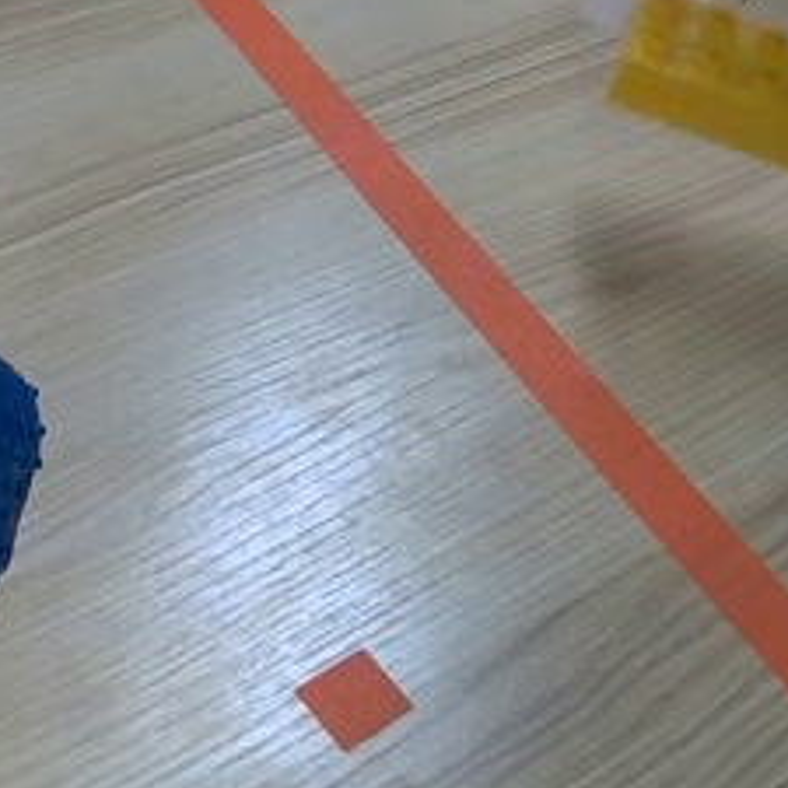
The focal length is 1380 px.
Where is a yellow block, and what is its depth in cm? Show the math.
Position in the image: (723, 75)
Opposite edges: (714, 138), (755, 26)
Size in pixels = sqrt((755 - 714)^2 + (138 - 26)^2) = 119 px
True size: about 3.2 cm
Depth = focal length * true size / size in pixels = 1380 * 3.2 / 119 = 37.1 cm
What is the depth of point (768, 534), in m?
0.36
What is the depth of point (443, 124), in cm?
44.5
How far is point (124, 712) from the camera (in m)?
0.31
